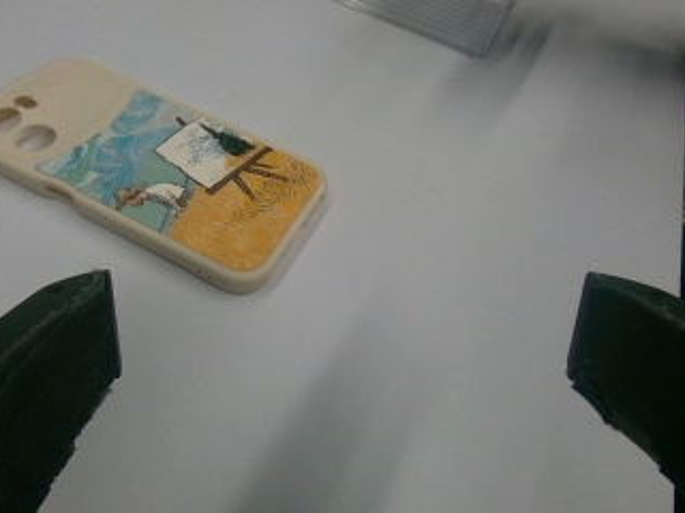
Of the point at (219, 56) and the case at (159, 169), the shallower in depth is the case at (159, 169).
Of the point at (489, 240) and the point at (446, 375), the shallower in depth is the point at (446, 375).
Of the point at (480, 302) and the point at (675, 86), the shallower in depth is the point at (480, 302).
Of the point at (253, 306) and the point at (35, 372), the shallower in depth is the point at (35, 372).
